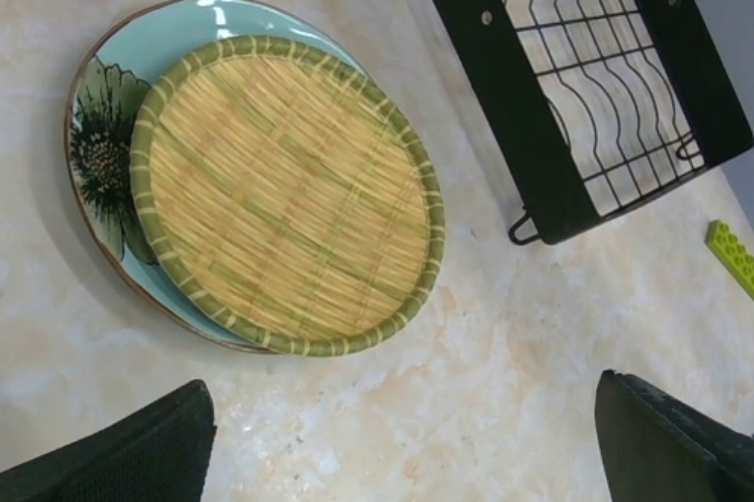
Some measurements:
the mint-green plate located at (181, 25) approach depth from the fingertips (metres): 0.251
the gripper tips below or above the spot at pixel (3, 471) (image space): above
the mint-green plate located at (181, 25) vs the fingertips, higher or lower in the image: higher
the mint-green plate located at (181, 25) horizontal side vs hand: left
